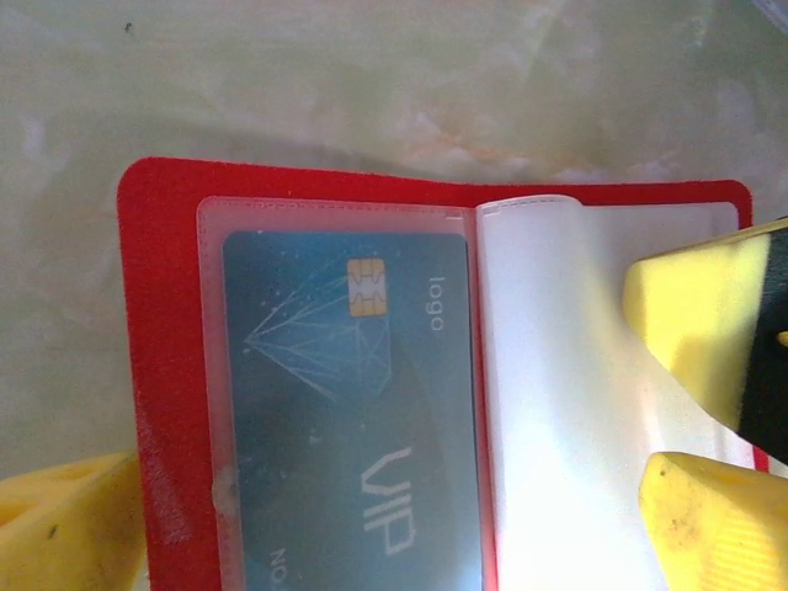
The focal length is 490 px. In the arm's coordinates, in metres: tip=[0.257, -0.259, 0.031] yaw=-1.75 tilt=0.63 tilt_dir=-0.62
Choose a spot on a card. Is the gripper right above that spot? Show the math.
Card: pixel (349, 325)
Spot straight below the gripper: (397, 444)
Gap right in the image ≈ -0.010 m
Gap up in the image ≈ 0.024 m
Image right, in the arm's axes = (cos(yaw), sin(yaw)) = (cos(-1.75), sin(-1.75)) = (-0.178, -0.984)
Image up, in the arm's axes = (-sin(yaw), cos(yaw)) = (0.984, -0.178)
Move = gap right × image right + gap up × image up = -0.010 × (-0.178, -0.984) + 0.024 × (0.984, -0.178) = (0.025, 0.006) m
New position = tip + move = (0.257, -0.259) + (0.025, 0.006) = (0.282, -0.253) m
Length of the move = √(0.025² + 0.006²) = 0.026 m
Lined up (within 0.02 m)? 0.026 ≥ 0.02, so no
